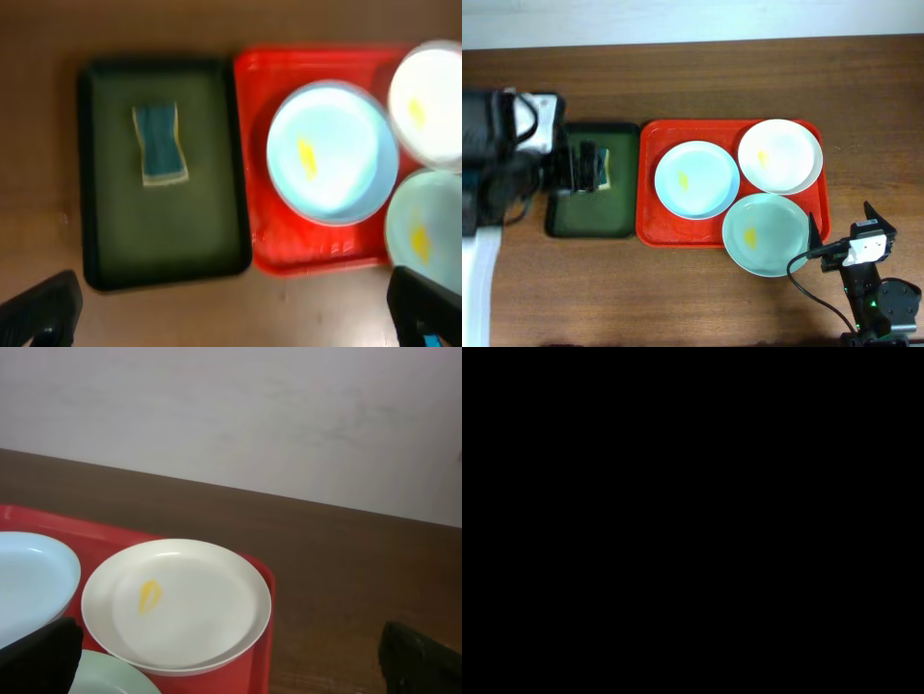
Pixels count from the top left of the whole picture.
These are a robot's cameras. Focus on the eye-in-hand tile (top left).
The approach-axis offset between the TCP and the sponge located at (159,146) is 284 millimetres.
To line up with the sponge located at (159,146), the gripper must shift left.
